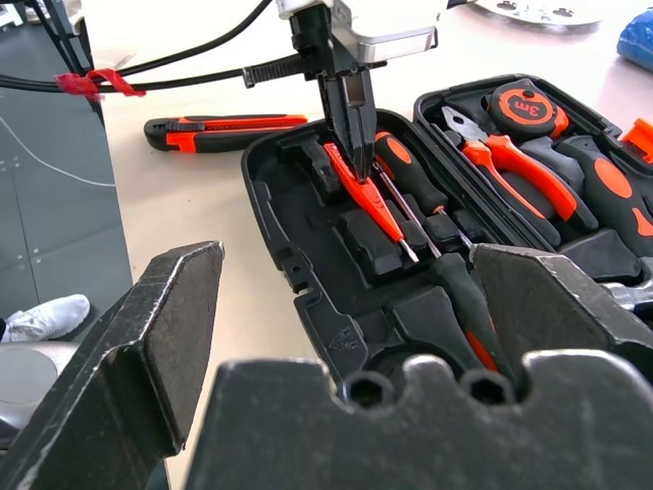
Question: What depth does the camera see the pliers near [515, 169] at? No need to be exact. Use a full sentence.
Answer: Seen from the camera, the pliers near [515, 169] lie at a depth of 297 mm.

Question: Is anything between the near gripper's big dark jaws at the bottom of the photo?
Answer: No, the near gripper doesn't appear to be holding anything.

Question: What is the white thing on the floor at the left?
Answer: A shoe

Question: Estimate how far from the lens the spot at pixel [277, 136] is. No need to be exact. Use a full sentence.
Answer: The spot at pixel [277, 136] appears at a camera distance of 303 mm.

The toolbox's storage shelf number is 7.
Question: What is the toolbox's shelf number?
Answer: Shelf 7

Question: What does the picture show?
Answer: Robot grippers over an open black toolbox of orange and black tools on a pale table.

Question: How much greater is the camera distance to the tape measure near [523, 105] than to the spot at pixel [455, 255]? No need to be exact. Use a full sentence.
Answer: The depth of the tape measure near [523, 105] exceeds that of the spot at pixel [455, 255] by 89 mm.

